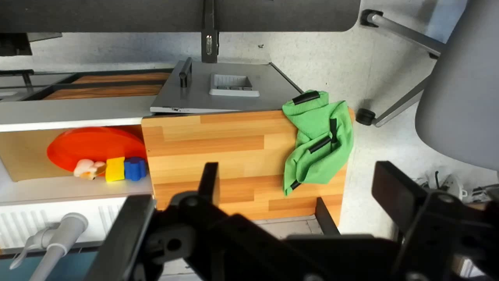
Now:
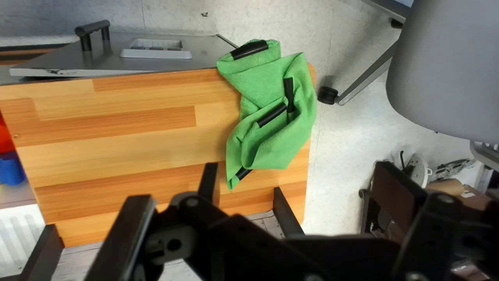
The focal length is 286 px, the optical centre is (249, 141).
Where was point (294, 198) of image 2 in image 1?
[333, 207]
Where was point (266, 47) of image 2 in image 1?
[318, 96]
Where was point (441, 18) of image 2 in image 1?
[461, 72]
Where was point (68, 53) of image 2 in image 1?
[172, 89]
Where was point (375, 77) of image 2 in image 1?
[411, 103]
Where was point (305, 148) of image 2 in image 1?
[343, 169]
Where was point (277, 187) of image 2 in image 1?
[319, 197]
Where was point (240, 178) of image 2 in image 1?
[293, 189]
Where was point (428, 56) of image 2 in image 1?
[450, 100]
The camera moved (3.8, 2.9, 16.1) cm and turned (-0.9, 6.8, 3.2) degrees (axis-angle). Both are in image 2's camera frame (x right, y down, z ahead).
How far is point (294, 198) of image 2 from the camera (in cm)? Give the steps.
In image 1: (333, 207)
Lens distortion: small
Without the rotation = (333, 207) rotated by (0.9, -6.8, -3.2) degrees = (300, 197)
Shift in x = 300 - 294 = 6 px, too small to triangulate
Depth ≈ 51.2 cm
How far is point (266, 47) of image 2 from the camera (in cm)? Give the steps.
In image 1: (318, 96)
Lens distortion: small
Without the rotation = (318, 96) rotated by (0.9, -6.8, -3.2) degrees = (280, 90)
Shift in y = 90 - 47 = 43 px
Pixels from centre = 90 - 141 = -51 px
Depth = (focal length × move down - pixels from centre × move ahead) / shift = (286 × 2.9 - (-51) × 16.1) / 43 = (829.4 - (-821.1)) / 43 = 1650.5 / 43 = 38.4 cm
